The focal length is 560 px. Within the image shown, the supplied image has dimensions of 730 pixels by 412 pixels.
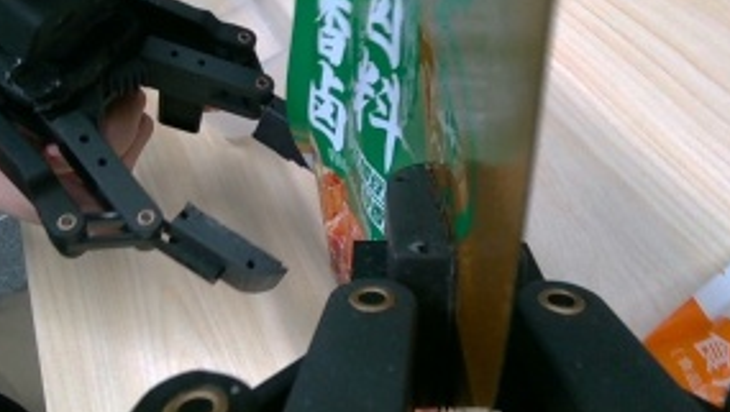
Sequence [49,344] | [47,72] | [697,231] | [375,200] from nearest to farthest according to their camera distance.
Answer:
1. [375,200]
2. [47,72]
3. [697,231]
4. [49,344]

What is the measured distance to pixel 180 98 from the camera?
8.92 inches

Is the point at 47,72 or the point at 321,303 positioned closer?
the point at 47,72

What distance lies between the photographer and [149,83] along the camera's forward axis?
215mm

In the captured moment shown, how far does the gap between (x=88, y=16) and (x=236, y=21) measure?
0.708 ft

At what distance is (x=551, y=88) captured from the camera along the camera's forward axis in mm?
303

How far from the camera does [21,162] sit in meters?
0.17

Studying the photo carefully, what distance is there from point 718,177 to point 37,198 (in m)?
0.28

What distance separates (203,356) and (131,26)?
0.15m

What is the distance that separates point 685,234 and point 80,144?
24.5 cm

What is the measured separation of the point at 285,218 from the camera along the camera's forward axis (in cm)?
29.9

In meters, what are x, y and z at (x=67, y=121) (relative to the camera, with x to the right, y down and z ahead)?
(-0.098, -0.028, 0.184)

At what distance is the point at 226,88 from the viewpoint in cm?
21.2

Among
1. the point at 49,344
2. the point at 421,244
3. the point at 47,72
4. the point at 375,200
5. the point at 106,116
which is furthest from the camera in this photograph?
the point at 49,344

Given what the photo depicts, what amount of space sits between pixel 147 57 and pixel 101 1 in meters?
0.03

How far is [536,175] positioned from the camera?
27.8 cm

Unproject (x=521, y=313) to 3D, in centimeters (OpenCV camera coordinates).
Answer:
(1.9, 1.3, 7.0)

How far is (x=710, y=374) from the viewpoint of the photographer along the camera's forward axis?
192 mm

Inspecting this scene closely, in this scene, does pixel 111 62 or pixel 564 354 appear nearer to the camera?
pixel 564 354

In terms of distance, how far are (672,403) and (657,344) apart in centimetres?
16.9

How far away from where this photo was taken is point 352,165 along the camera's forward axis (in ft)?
0.53

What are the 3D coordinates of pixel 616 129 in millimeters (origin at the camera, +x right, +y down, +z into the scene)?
(129, -40, 280)
